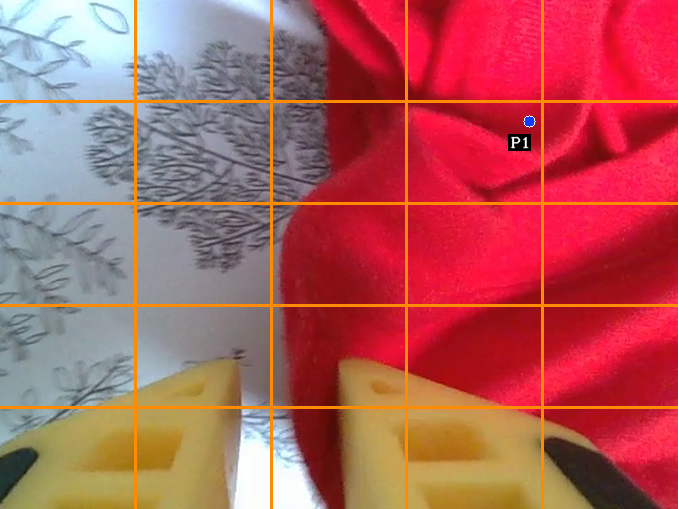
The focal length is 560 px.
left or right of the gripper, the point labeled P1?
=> Right.
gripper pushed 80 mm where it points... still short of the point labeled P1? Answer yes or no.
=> No.
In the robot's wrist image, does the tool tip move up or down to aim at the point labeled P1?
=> Up.
